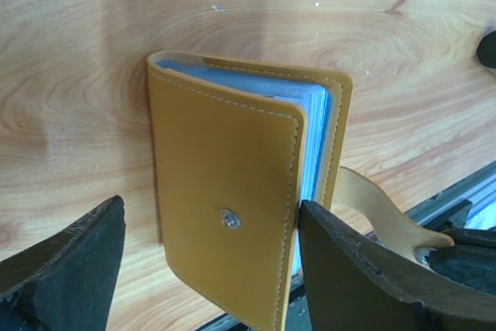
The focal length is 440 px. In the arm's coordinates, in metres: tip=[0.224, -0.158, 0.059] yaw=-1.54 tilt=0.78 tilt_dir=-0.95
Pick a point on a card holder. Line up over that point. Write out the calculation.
Card holder: at (229, 133)
Where the gripper would land: (128, 148)
Offset right in the image ≈ 0.010 m
Offset up in the image ≈ 0.024 m
Image right, in the arm's axes = (cos(yaw), sin(yaw)) = (cos(-1.54), sin(-1.54)) = (0.031, -1.000)
Image up, in the arm's axes = (-sin(yaw), cos(yaw)) = (1.000, 0.031)
Move = offset right × image right + offset up × image up = 0.010 × (0.031, -1.000) + 0.024 × (1.000, 0.031) = (0.024, -0.009) m
New position = tip + move = (0.224, -0.158) + (0.024, -0.009) = (0.248, -0.167) m
Length of the move = √(0.024² + (-0.009)²) = 0.026 m
Lined up to begin with (within 0.02 m)? 0.026 ≥ 0.02, so no
